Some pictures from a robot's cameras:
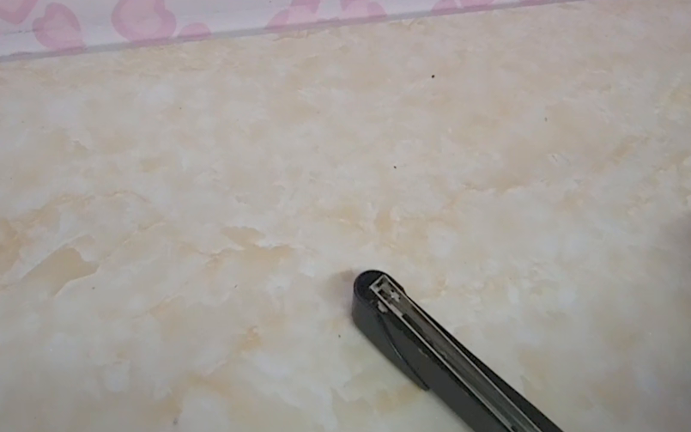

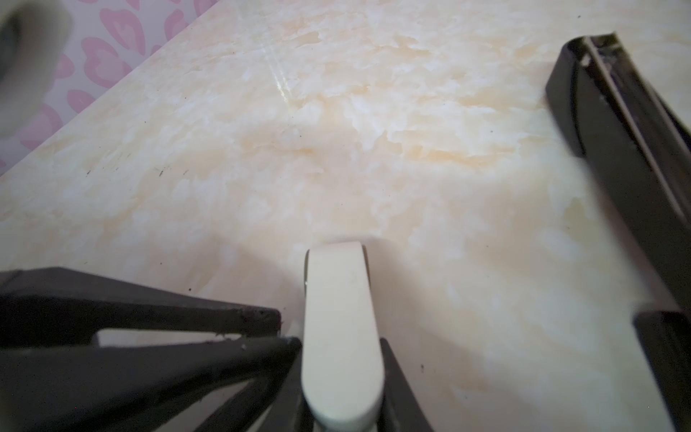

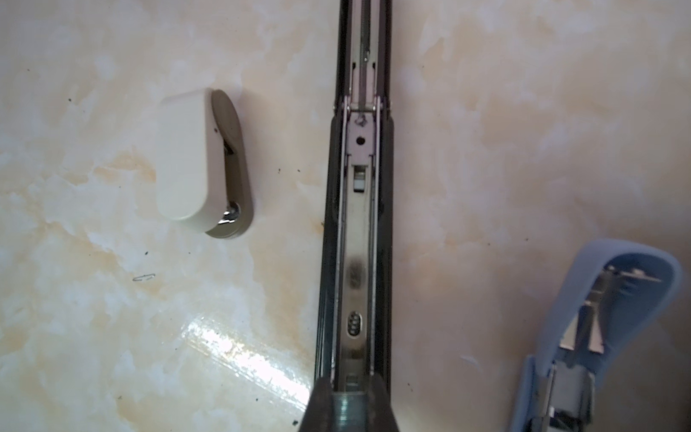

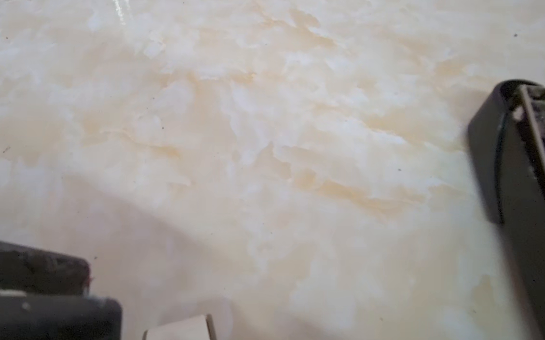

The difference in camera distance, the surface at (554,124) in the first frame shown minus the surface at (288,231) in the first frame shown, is 0.112 meters.
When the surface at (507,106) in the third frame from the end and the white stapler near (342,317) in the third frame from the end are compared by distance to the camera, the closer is the white stapler near (342,317) in the third frame from the end.
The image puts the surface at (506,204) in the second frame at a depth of 0.126 meters.
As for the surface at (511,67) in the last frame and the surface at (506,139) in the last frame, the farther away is the surface at (511,67) in the last frame.
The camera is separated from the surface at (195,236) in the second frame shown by 0.163 meters.
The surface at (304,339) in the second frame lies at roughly 0.074 meters from the camera.
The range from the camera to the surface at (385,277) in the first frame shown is 0.346 meters.
